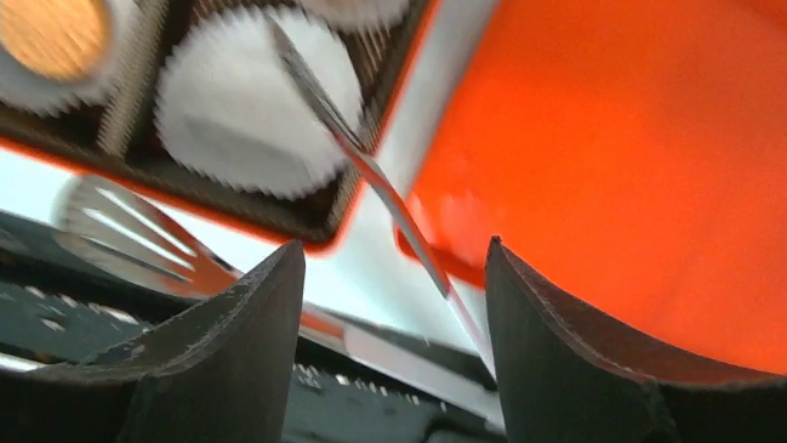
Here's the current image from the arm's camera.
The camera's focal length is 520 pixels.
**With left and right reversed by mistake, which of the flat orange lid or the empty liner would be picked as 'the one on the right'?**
The empty liner

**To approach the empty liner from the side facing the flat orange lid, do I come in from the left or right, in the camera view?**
Right

